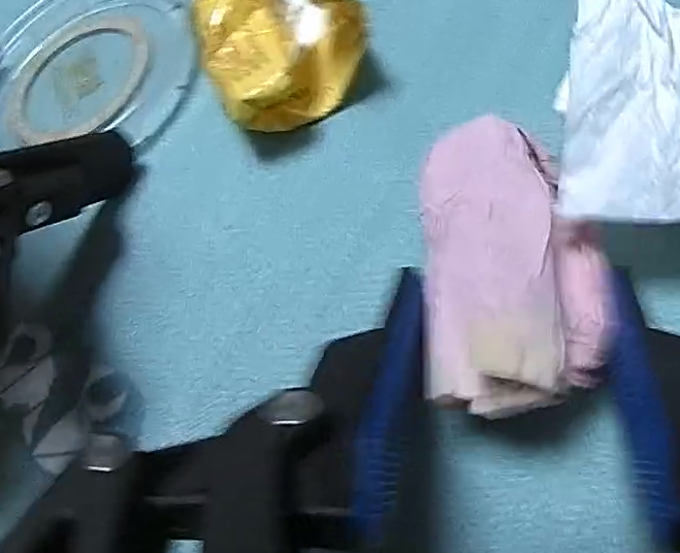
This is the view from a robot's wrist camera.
For this image, determine the depth of the pink paper wad at (508,262).
[A] 103mm
[B] 161mm
Answer:
A
For this image, determine the depth of the point at (494,228).
[A] 66mm
[B] 175mm
[C] 108mm
Answer:
C
For this image, determine the depth of the point at (440,499).
[A] 58mm
[B] 114mm
[C] 226mm
[D] 445mm
Answer:
B
For this image, determine the depth of the point at (231,246).
[A] 150mm
[B] 311mm
Answer:
A
For this image, determine the depth of the point at (5,171).
[A] 128mm
[B] 60mm
Answer:
A
For this image, determine the depth of the point at (675,32).
[A] 103mm
[B] 154mm
Answer:
A
So how far away from us is the point at (24,34) in this picture?
[A] 383mm
[B] 678mm
[C] 122mm
[D] 216mm
Answer:
D
If you measured straight from the point at (5,171) to the point at (24,34) with a ruler, what would you get?
[A] 922mm
[B] 240mm
[C] 471mm
[D] 122mm
Answer:
D
